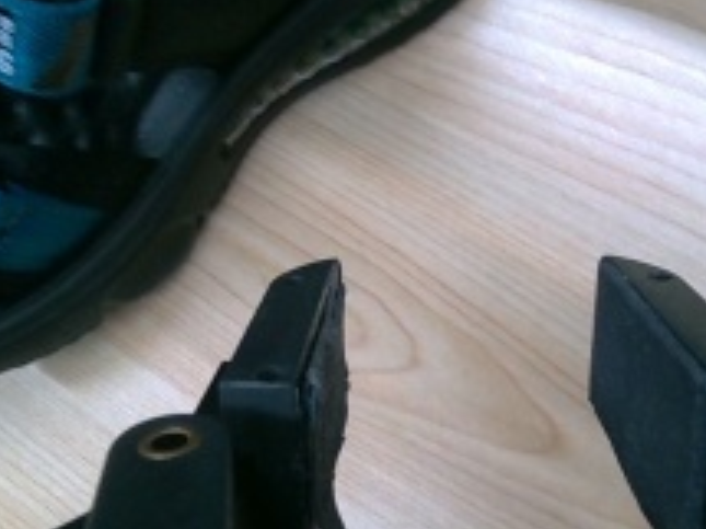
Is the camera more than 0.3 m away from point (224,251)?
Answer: no
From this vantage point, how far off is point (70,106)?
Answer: 0.161 m
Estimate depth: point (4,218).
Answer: 0.146 m
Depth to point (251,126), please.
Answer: 0.179 m
